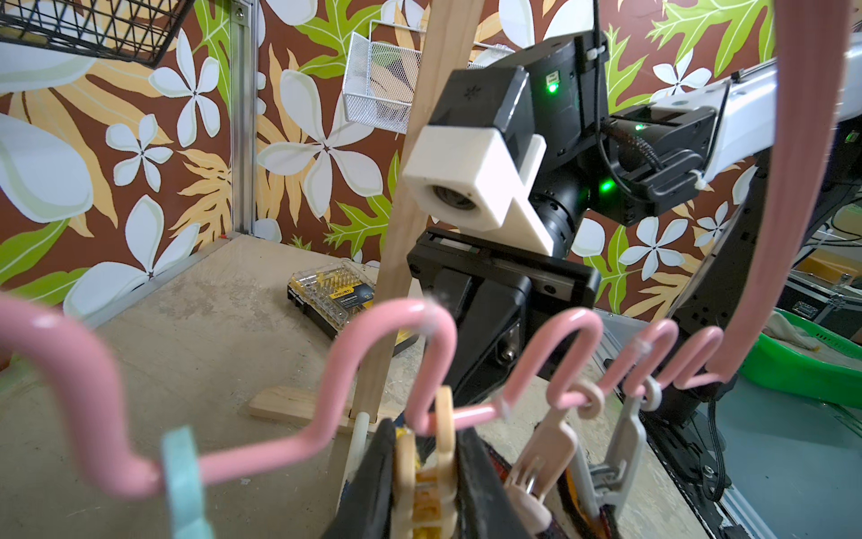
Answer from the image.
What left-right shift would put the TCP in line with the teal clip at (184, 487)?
1.6 in left.
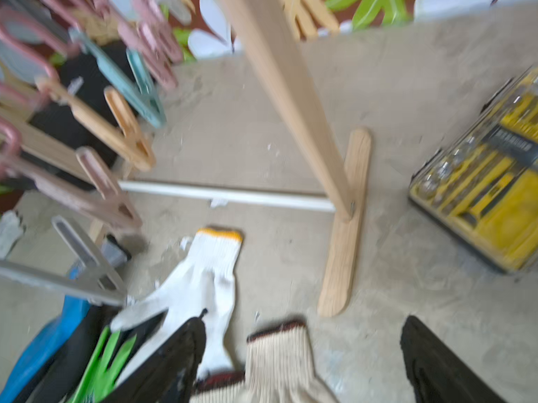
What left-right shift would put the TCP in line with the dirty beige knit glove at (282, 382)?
0.7 in left.
